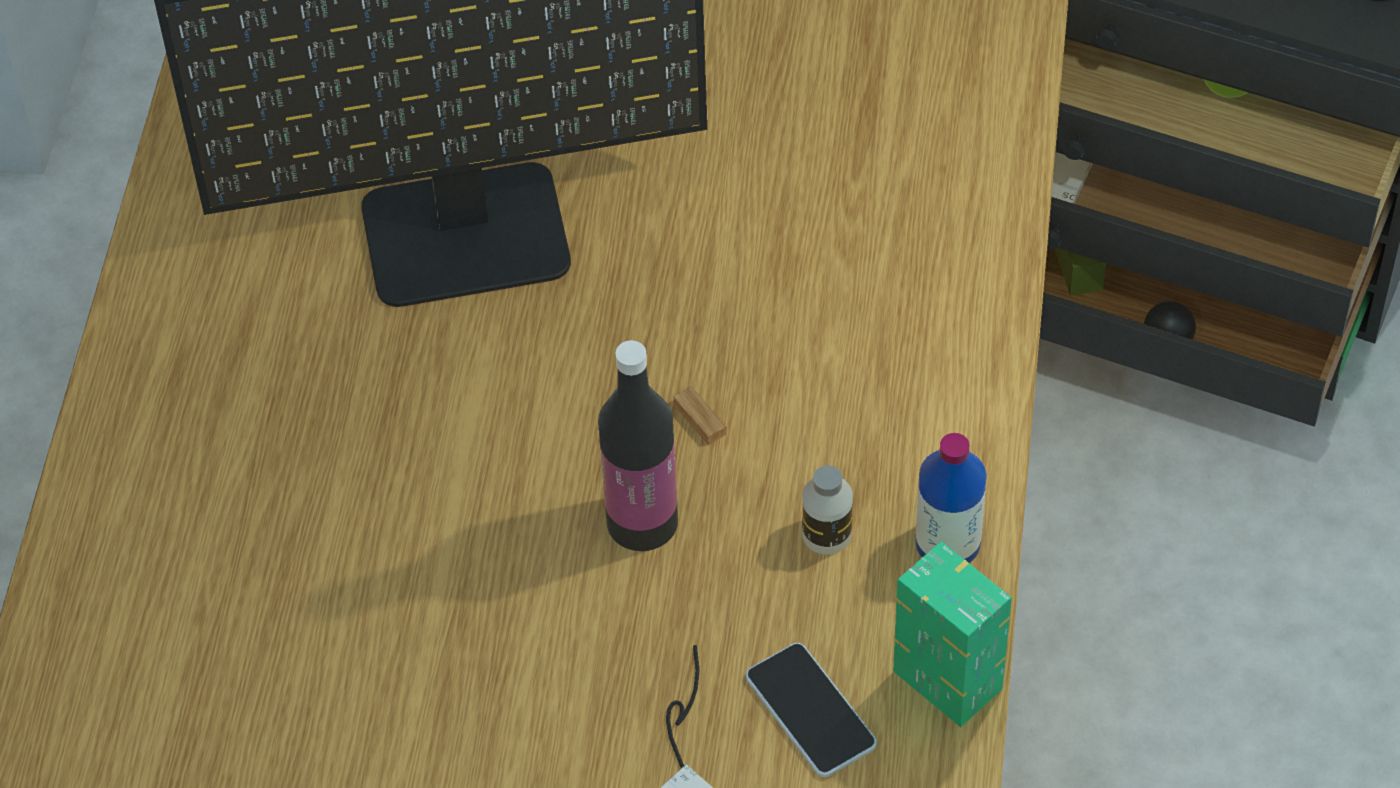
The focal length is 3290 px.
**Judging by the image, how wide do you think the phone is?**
0.2 feet

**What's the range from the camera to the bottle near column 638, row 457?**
10.9 feet

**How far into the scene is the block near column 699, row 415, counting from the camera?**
11.6 feet

